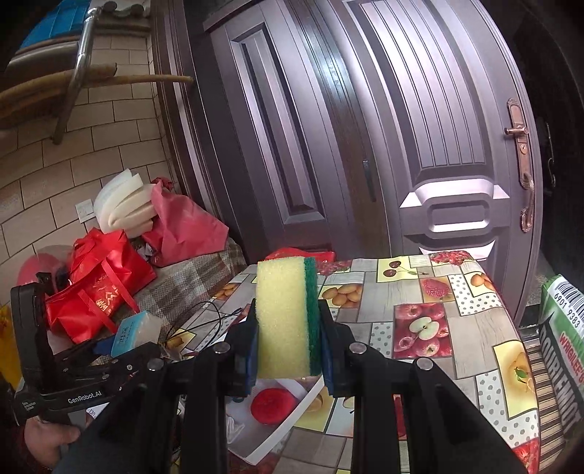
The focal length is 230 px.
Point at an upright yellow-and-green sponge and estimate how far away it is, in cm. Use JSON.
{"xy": [287, 317], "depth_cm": 9.8}
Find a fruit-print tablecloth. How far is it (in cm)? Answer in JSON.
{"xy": [438, 317], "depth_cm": 39.3}
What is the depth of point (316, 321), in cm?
9.7
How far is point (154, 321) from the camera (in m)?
0.18
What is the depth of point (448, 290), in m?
0.45
